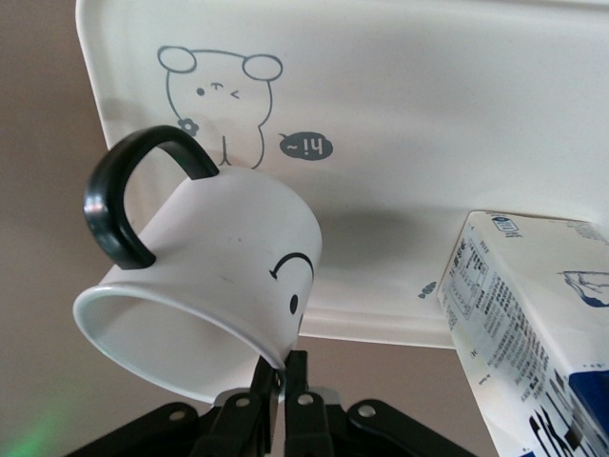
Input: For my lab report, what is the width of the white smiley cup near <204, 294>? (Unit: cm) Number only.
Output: 9.0
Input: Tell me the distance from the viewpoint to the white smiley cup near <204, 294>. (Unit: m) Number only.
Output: 0.125
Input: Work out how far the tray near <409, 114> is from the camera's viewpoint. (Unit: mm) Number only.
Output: 188
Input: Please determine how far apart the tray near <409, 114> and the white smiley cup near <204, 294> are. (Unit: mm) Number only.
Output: 135
